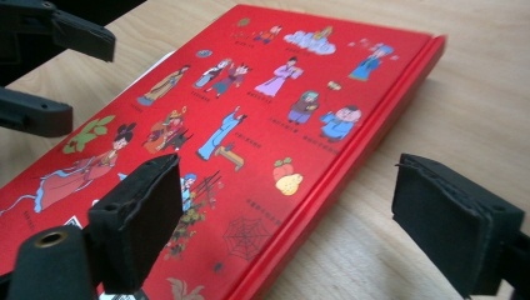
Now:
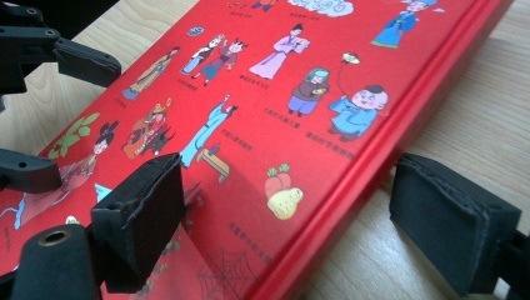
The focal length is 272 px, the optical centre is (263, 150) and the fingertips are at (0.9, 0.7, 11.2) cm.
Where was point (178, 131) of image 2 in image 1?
[195, 133]
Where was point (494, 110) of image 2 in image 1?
[430, 129]
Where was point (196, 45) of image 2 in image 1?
[206, 65]
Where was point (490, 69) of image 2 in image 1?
[428, 100]
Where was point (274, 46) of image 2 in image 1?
[274, 72]
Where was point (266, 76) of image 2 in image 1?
[270, 94]
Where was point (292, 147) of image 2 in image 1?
[292, 146]
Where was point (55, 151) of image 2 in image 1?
[71, 147]
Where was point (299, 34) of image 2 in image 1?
[294, 64]
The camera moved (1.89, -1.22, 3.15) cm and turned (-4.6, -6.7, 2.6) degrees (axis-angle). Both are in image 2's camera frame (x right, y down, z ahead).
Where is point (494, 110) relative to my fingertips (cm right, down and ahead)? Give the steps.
In image 1: (430, 129)
Lens distortion: small
With the camera's turn undone = (430, 129) rotated by (4.6, 6.7, -2.6) degrees = (478, 95)
Parallax in x = 478 − 494 = -16 px
Pixels from centre = 478 − 263 = 215 px
Depth = (focal length × move right − pixels from centre × move ahead) ÷ parallax = (272 × 1.89 − 215 × 3.15) ÷ (-16) = (514.08 − 677.25) ÷ (-16) = -163.17 ÷ (-16) = 10.2 cm
Right of the camera = (x − centre x) × depth ÷ focal length = (494 − 263) × 10.2 ÷ 272 = 8.7 cm
Down from the camera = (y − centre y) × depth ÷ focal length = (110 − 150) × 10.2 ÷ 272 = -1.5 cm
Offset = (right, down, depth) − fingertips = (8.7, -1.5, 10.2) − (0.9, 0.7, 11.2) = (7.8, -2.2, -1.0) cm
Between the fingers? no
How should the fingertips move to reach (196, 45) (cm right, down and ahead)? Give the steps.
In image 1: (206, 65)
Lens distortion: small
With the camera's turn undone = (206, 65) rotated by (4.6, 6.7, -2.6) degrees = (233, 44)
Parallax in x = 233 − 196 = 37 px
Pixels from centre = 233 − 263 = -30 px
Depth = (focal length × move right − pixels from centre × move ahead) ÷ parallax = (272 × 1.89 − (-30) × 3.15) ÷ 37 = (514.08 − (-94.5)) ÷ 37 = 608.58 ÷ 37 = 16.4 cm
Right of the camera = (x − centre x) × depth ÷ focal length = (196 − 263) × 16.4 ÷ 272 = -4.0 cm
Down from the camera = (y − centre y) × depth ÷ focal length = (45 − 150) × 16.4 ÷ 272 = -6.3 cm
Offset = (right, down, depth) − fingertips = (-4.0, -6.3, 16.4) − (0.9, 0.7, 11.2) = (-4.9, -7.0, 5.2) cm
Between the fingers? no
